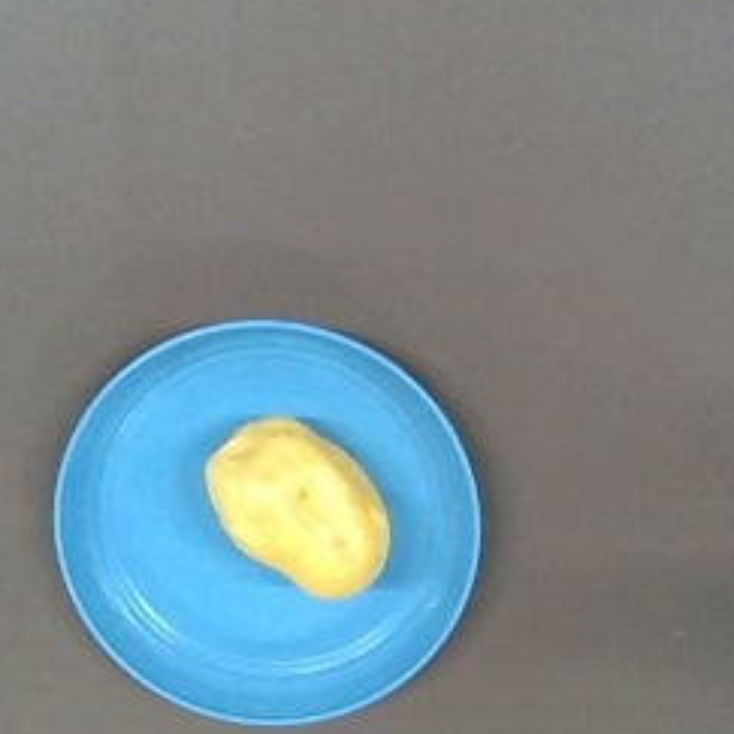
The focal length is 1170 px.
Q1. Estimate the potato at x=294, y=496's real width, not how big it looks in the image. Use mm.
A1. Around 61 mm, I'd say.

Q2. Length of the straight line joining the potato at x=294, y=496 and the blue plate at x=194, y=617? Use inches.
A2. That's roughly 4.3 in.

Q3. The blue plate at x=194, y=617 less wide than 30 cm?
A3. Yes

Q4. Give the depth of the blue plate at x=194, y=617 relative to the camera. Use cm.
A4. Approximately 57.1 cm.

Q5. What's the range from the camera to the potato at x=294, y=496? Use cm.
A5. The potato at x=294, y=496 sits about 50.1 cm away.

